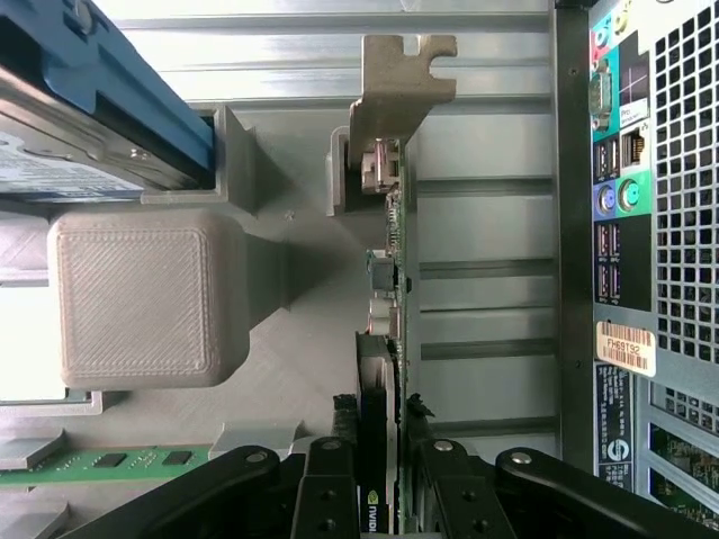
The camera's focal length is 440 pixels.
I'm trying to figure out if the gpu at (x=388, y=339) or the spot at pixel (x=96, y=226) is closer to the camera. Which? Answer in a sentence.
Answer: The nearer to the camera, of the gpu at (x=388, y=339) and the spot at pixel (x=96, y=226), is the spot at pixel (x=96, y=226).
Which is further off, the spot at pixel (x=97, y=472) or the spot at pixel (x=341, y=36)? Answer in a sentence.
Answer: From the camera's viewpoint, the farther of the spot at pixel (x=97, y=472) and the spot at pixel (x=341, y=36) is the spot at pixel (x=341, y=36).
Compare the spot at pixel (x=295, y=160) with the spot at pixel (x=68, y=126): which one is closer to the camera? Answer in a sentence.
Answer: Checking the spot at pixel (x=295, y=160) against the spot at pixel (x=68, y=126), the one with less depth is the spot at pixel (x=68, y=126).
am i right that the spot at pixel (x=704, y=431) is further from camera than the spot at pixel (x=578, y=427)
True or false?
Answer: False
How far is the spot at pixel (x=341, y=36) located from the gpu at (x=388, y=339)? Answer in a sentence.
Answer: distance from the spot at pixel (x=341, y=36) to the gpu at (x=388, y=339) is roughly 6.0 inches
